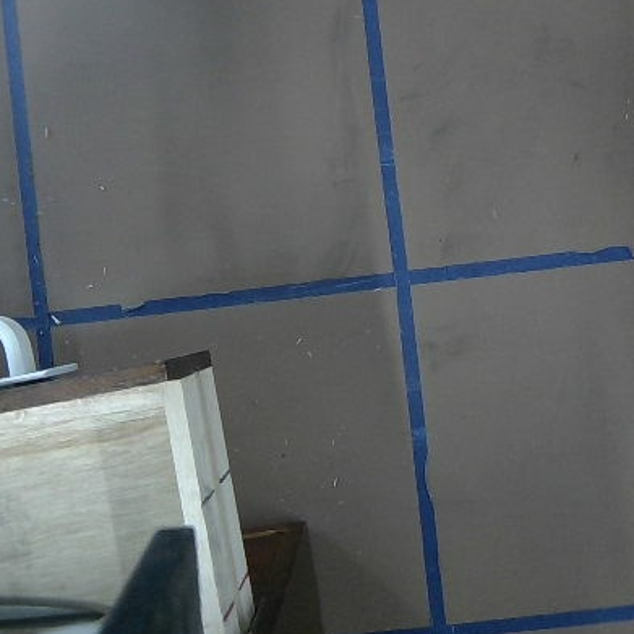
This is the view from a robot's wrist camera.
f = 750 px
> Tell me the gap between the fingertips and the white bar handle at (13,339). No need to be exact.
It measures 0.36 m.
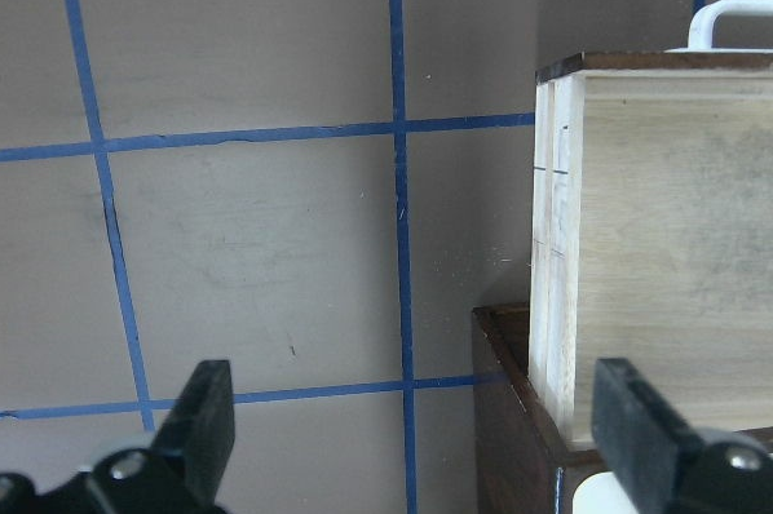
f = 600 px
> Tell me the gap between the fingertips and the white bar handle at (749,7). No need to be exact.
It measures 0.32 m.
